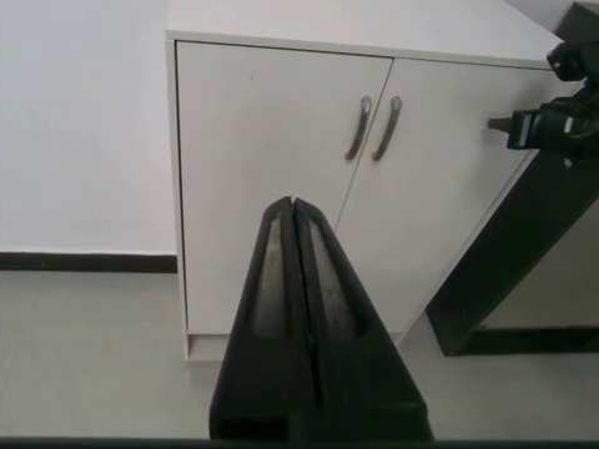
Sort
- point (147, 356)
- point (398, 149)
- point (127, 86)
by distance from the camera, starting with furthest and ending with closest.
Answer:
point (147, 356), point (127, 86), point (398, 149)

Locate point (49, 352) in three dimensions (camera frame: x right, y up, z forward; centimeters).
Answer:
(-66.3, -33.9, 101.6)

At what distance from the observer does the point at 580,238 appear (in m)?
0.91

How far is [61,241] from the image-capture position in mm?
1104

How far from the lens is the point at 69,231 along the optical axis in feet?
3.55

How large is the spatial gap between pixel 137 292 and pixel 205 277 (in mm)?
498

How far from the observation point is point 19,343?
101.4cm

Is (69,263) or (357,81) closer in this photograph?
(357,81)

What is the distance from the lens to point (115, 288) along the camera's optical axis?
1171mm

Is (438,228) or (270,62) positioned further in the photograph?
(438,228)

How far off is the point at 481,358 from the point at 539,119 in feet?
3.09

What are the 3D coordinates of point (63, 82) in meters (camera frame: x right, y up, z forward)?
(-0.487, 0.292, 0.797)

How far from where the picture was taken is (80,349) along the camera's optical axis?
3.402 ft

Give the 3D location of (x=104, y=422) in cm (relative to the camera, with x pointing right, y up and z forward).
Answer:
(-47.2, -47.8, 93.6)

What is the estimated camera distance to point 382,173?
2.229ft

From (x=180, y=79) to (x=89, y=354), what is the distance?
0.86 metres

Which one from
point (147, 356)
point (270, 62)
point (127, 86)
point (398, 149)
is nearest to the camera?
point (270, 62)

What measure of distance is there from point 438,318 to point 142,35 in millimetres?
1094

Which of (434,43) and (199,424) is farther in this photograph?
(199,424)

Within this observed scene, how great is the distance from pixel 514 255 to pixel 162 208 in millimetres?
876

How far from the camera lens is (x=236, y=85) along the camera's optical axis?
515mm

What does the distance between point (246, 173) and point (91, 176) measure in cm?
55.1

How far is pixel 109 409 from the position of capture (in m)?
0.96
